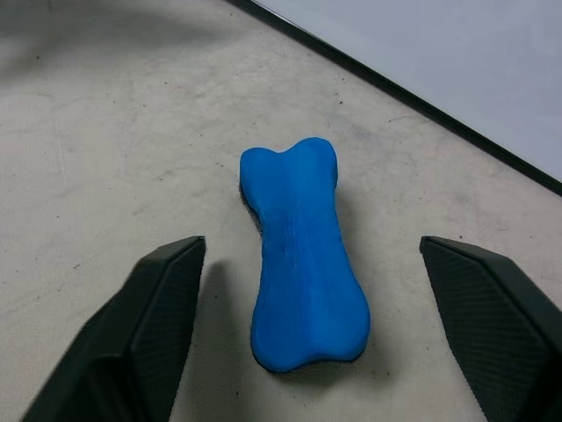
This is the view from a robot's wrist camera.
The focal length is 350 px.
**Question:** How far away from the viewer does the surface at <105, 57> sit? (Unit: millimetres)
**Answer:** 170 millimetres

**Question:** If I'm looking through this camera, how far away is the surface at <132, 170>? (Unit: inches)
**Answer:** 5.3 inches

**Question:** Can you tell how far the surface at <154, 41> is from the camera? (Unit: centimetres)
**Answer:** 18.1 centimetres

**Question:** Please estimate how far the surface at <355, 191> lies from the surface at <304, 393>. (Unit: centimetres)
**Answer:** 7.8 centimetres

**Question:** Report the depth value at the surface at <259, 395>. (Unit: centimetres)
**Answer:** 9.2 centimetres

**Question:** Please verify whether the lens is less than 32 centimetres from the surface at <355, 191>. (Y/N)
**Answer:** Y

